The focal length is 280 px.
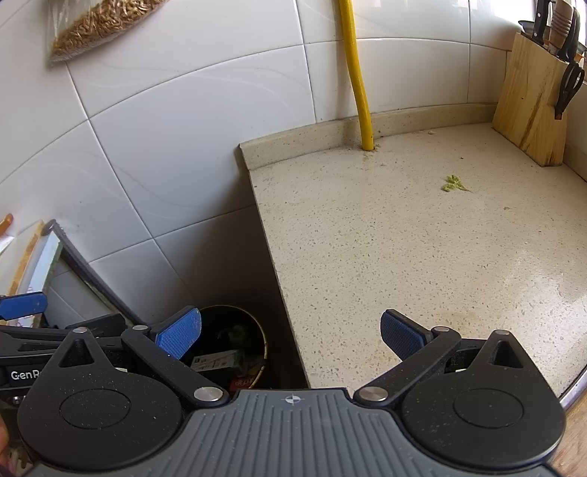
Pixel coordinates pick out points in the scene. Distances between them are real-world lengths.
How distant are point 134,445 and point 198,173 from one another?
454 millimetres

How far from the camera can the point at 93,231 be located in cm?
44.5

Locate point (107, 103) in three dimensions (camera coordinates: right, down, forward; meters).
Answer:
(-0.276, -0.204, 0.311)

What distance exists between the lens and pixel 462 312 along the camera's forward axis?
22.7 centimetres

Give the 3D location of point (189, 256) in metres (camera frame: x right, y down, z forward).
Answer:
(-0.218, 0.037, 0.561)

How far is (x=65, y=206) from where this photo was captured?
39.0 centimetres

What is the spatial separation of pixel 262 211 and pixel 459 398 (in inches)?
13.13

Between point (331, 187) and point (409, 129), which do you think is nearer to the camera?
point (331, 187)

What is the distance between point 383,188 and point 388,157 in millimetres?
87

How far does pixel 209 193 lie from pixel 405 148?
1.146ft

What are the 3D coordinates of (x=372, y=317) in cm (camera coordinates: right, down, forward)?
(7.2, 7.1, 24.0)

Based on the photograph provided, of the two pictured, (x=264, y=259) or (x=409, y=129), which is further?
(x=264, y=259)

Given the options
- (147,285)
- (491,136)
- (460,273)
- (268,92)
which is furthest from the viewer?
(147,285)

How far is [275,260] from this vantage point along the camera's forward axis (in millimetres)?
301

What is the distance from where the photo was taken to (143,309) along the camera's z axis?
629 millimetres

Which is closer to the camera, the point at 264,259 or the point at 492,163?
the point at 492,163

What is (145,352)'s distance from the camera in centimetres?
7.0

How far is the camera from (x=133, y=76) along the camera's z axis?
0.301 m

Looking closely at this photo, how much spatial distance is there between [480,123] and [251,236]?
1.884ft

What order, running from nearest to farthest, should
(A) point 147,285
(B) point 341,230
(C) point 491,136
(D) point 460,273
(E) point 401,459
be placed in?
(E) point 401,459
(D) point 460,273
(B) point 341,230
(C) point 491,136
(A) point 147,285

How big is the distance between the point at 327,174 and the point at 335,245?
0.469ft

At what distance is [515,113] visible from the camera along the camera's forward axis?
0.373 metres

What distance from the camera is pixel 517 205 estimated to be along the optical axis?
31.0cm
